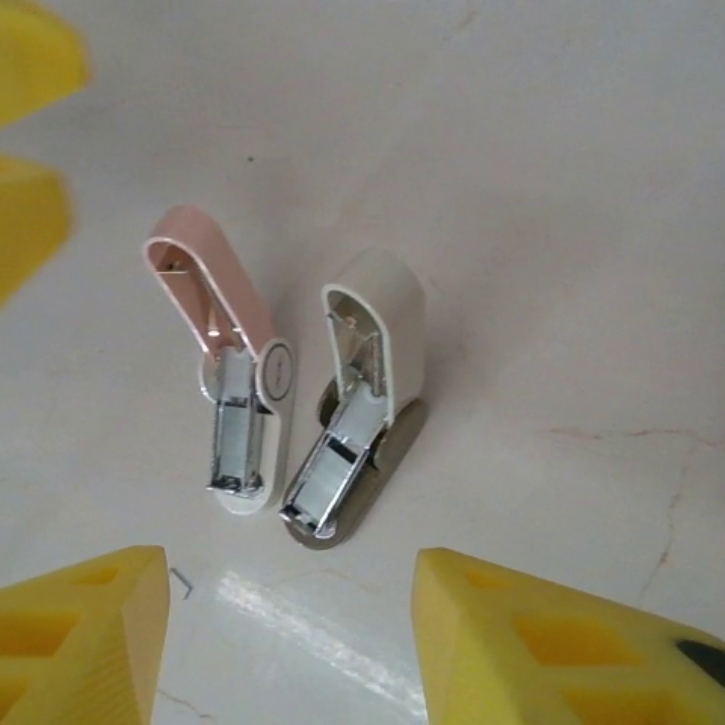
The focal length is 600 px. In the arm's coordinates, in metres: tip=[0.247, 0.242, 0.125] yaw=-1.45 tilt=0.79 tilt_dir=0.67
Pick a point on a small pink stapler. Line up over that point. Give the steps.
Small pink stapler: pixel (198, 272)
Spot straight below the gripper: (452, 524)
Error right in the picture ≈ -0.067 m
Error up in the picture ≈ 0.081 m
Picture right, in the arm's axes = (cos(yaw), sin(yaw)) = (cos(-1.45), sin(-1.45)) = (0.121, -0.993)
Picture up, in the arm's axes = (-sin(yaw), cos(yaw)) = (0.993, 0.121)
Move = error right × picture right + error up × picture up = -0.067 × (0.121, -0.993) + 0.081 × (0.993, 0.121) = (0.072, 0.076) m
Goal = tip + move = (0.247, 0.242) + (0.072, 0.076) = (0.319, 0.318) m
Distance to move = √(0.072² + 0.076²) = 0.105 m
Lined up already (within 0.02 m)? 0.105 ≥ 0.02, so no
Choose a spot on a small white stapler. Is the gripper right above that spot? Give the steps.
Small white stapler: pixel (384, 311)
Spot straight below the gripper: (452, 524)
Error right in the picture ≈ 0.003 m
Error up in the picture ≈ 0.054 m
Picture right, in the arm's axes = (cos(yaw), sin(yaw)) = (cos(-1.45), sin(-1.45)) = (0.121, -0.993)
Picture up, in the arm's axes = (-sin(yaw), cos(yaw)) = (0.993, 0.121)
Move = error right × picture right + error up × picture up = 0.003 × (0.121, -0.993) + 0.054 × (0.993, 0.121) = (0.054, 0.004) m
Goal = tip + move = (0.247, 0.242) + (0.054, 0.004) = (0.301, 0.246) m
Distance to move = √(0.054² + 0.004²) = 0.054 m
Lined up (within 0.02 m)? 0.054 ≥ 0.02, so no
